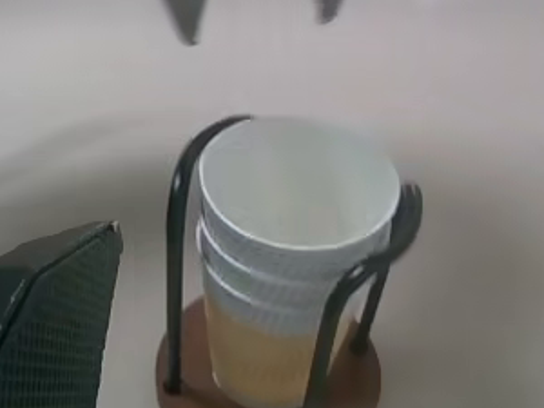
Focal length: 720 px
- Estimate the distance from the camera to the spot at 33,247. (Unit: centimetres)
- ~8.8 cm
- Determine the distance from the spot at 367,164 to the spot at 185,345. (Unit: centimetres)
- ~12.9 cm
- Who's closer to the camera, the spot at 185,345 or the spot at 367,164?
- The spot at 367,164
